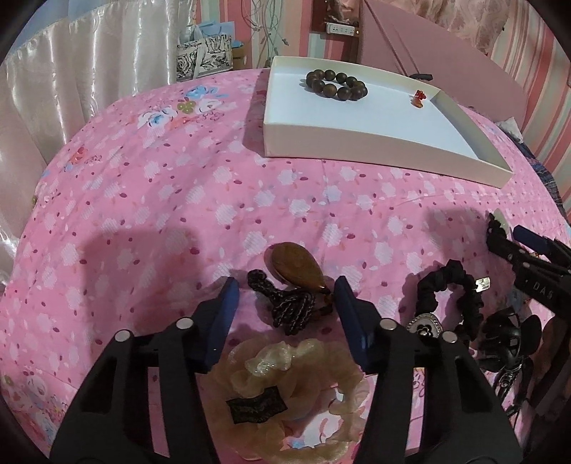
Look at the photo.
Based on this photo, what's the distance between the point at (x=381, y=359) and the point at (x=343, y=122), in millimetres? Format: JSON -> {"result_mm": 235}
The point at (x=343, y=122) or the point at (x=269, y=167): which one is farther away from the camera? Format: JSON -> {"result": "point at (x=343, y=122)"}
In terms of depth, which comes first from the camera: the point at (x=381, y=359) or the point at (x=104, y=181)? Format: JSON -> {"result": "point at (x=381, y=359)"}
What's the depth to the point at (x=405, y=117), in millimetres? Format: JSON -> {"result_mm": 253}
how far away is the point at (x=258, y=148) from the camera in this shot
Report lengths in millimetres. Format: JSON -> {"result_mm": 190}
